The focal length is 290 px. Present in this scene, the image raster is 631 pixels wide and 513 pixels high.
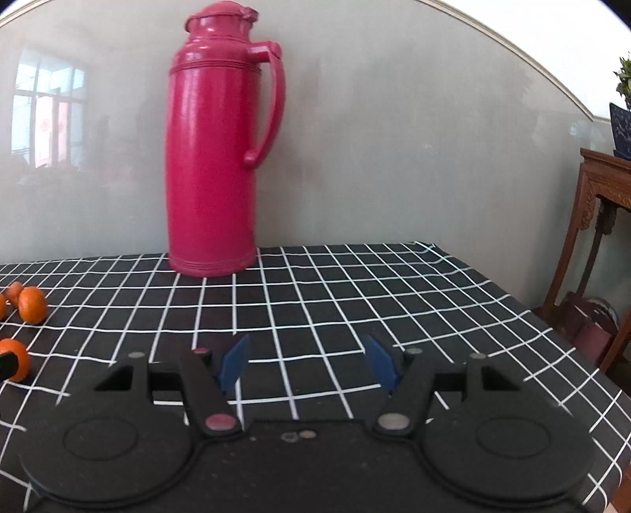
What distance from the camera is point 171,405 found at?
171 millimetres

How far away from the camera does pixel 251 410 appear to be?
193mm

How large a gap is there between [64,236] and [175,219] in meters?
0.270

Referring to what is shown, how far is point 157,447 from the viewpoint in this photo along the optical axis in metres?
0.044

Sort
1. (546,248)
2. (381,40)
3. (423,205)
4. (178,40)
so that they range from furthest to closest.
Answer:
(546,248)
(423,205)
(381,40)
(178,40)

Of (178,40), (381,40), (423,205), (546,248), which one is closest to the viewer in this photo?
(178,40)

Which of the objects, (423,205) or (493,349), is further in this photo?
(423,205)

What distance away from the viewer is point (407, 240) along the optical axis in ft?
1.903

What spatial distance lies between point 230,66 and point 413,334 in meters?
0.374

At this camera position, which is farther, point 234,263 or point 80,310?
point 234,263

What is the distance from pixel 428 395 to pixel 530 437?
0.030 metres

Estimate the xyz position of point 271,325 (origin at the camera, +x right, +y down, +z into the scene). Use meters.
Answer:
(-0.038, 0.057, 0.292)

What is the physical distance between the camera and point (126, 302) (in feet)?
0.985

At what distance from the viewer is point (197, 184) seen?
0.338 m

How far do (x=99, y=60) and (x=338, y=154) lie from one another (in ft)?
1.526

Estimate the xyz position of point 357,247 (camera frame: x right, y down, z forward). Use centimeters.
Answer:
(8.7, -3.8, 52.2)

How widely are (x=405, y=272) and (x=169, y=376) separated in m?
0.401

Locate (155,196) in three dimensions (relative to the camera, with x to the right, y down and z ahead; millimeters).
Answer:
(-253, -119, 426)

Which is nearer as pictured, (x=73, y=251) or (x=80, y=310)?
(x=80, y=310)

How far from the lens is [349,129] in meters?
0.466

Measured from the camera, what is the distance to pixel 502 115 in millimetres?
522

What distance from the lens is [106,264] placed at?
1.255 ft

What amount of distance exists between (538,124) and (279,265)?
801mm
